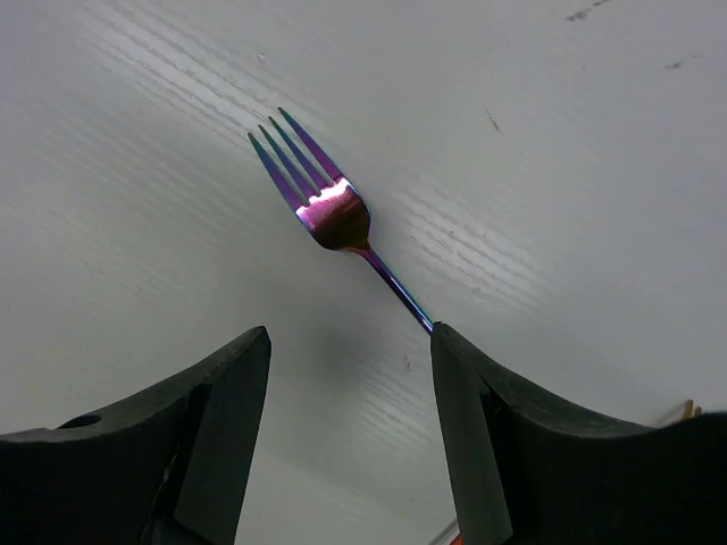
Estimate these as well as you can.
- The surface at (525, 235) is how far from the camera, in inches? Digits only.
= 7.5
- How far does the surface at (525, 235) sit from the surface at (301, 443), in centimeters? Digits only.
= 13.4
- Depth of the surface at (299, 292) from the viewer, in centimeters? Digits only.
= 18.8
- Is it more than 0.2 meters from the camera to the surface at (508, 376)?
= No
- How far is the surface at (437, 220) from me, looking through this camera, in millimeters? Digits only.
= 186
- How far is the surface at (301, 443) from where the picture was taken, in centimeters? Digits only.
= 20.2
